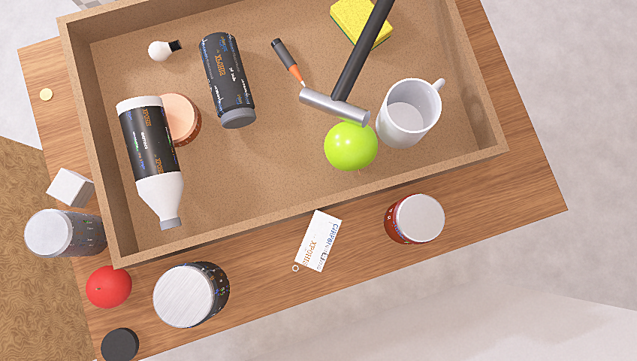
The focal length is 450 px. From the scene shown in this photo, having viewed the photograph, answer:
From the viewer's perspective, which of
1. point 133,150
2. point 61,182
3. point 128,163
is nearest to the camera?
point 133,150

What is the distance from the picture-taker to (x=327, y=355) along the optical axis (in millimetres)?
1040

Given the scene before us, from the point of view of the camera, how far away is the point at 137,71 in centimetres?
76.6

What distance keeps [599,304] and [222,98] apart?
69.5 centimetres

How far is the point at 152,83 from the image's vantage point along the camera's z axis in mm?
763

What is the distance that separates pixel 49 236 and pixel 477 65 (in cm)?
65.5

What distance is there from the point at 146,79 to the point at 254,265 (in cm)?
36.0

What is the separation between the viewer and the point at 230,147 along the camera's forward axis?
2.449 feet

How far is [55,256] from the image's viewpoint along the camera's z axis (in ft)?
2.006

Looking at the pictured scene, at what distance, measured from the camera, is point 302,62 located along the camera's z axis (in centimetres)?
76.7

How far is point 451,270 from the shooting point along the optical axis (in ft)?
4.413

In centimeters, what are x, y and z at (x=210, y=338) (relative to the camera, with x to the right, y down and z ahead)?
(-31.3, 46.0, 132.0)

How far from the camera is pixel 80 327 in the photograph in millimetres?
1147

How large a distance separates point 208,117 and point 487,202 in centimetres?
47.7

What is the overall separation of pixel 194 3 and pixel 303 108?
249 mm

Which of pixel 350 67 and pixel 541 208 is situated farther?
pixel 541 208

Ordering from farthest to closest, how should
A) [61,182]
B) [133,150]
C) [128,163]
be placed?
1. [128,163]
2. [61,182]
3. [133,150]

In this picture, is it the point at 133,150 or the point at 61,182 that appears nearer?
the point at 133,150

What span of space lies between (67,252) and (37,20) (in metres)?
1.182

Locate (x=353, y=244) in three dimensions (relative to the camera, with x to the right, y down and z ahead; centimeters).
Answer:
(5.6, 10.3, 72.6)

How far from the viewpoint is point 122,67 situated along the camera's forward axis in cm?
76.7

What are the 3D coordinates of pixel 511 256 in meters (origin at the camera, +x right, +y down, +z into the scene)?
(0.575, 0.227, 1.350)

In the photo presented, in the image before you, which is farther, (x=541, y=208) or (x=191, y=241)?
(x=541, y=208)
